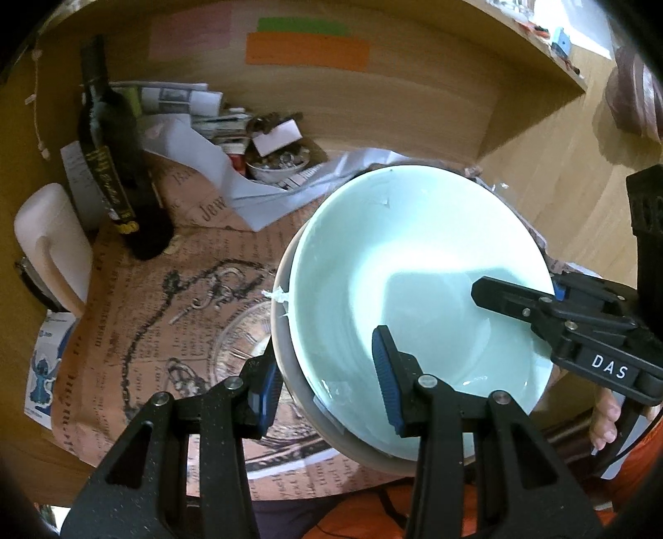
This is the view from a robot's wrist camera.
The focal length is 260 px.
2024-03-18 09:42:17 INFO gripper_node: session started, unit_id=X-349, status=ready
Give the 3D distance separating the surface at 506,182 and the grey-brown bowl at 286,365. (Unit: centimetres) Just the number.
55.8
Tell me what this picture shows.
Black grippers are at a pale green bowl and a greyish bowl over a brown printed sheet, with a dark bottle, a white mug and assorted small items nearby.
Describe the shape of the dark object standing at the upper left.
It is a tall bottle with a cylindrical body and a narrow neck.
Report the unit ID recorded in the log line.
X-349
